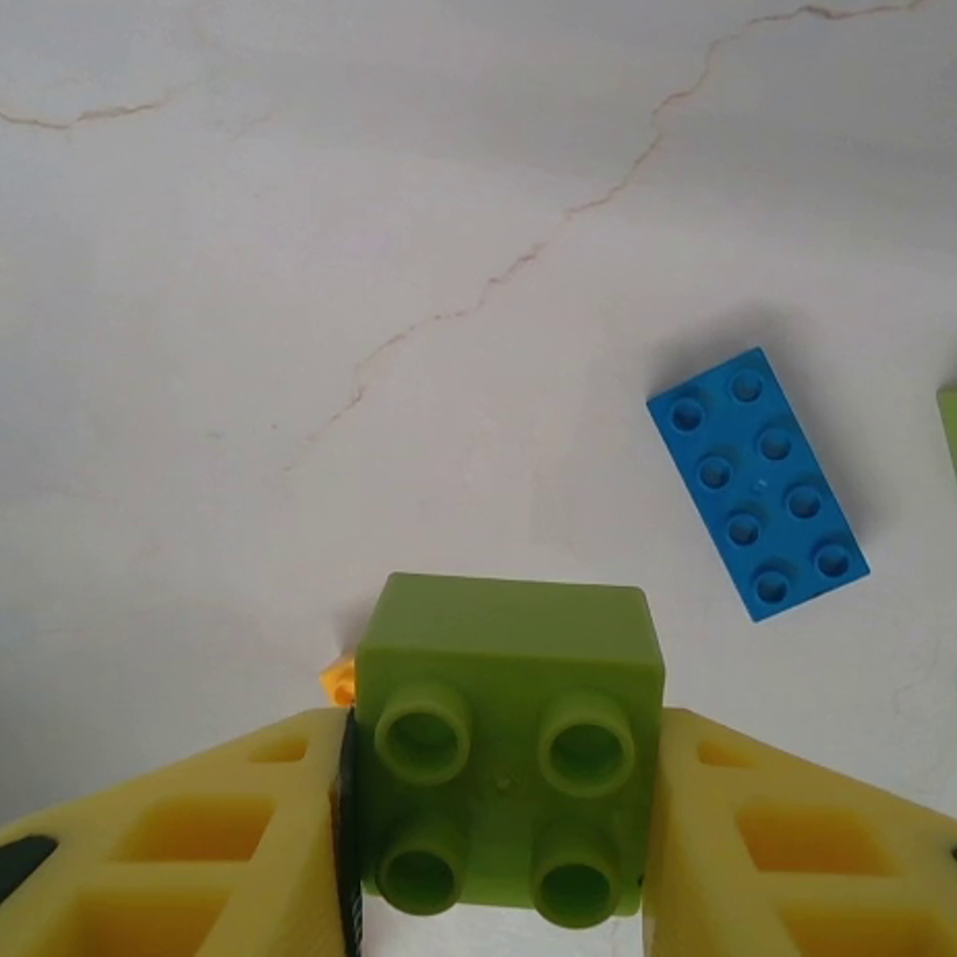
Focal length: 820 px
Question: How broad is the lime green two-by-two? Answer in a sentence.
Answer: My estimate is 30 millimeters.

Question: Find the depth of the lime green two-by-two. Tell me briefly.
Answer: Maybe 84 millimeters.

